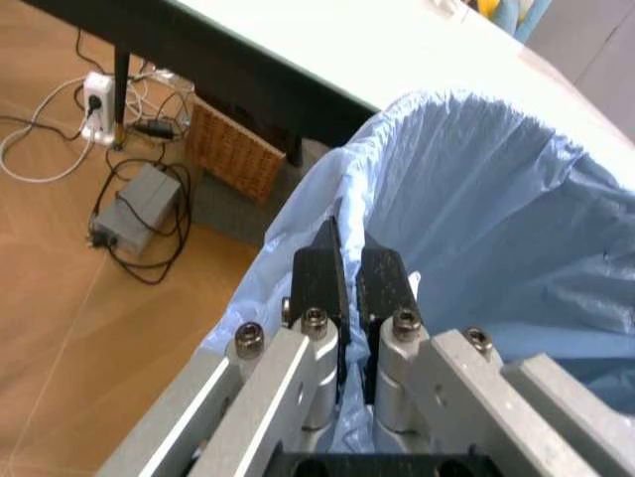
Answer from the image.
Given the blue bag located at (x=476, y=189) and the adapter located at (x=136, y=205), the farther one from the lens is the adapter.
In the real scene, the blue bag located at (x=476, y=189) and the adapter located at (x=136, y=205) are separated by 102.1 cm, point to point.
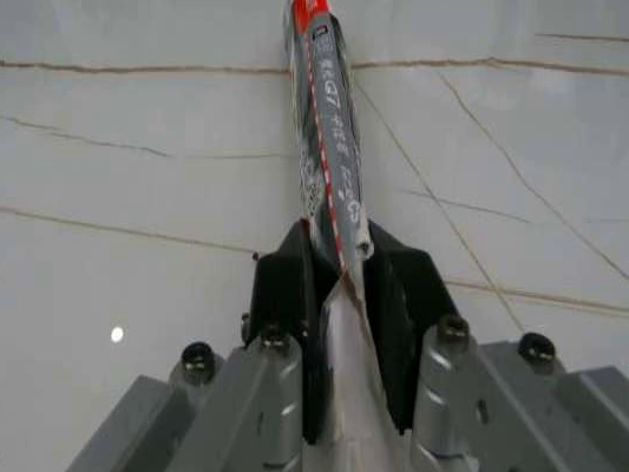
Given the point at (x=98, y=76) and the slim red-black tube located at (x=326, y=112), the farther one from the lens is the point at (x=98, y=76).
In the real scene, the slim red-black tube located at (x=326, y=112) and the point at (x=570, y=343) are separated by 9.7 cm, point to point.
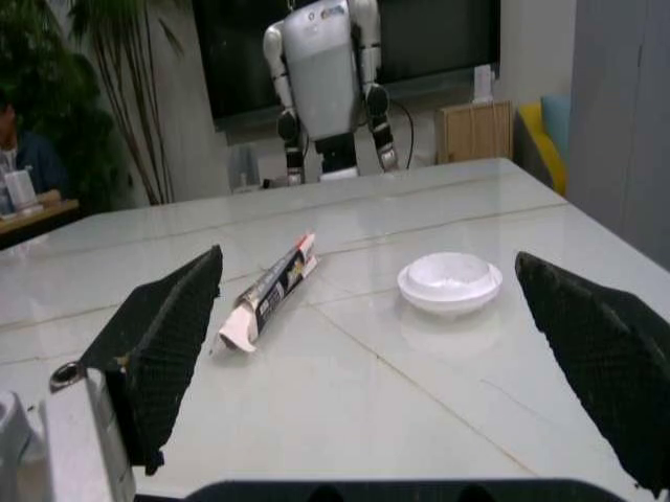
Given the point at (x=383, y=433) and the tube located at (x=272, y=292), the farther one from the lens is the tube located at (x=272, y=292).
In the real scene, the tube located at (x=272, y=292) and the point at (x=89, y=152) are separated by 281.9 cm, point to point.
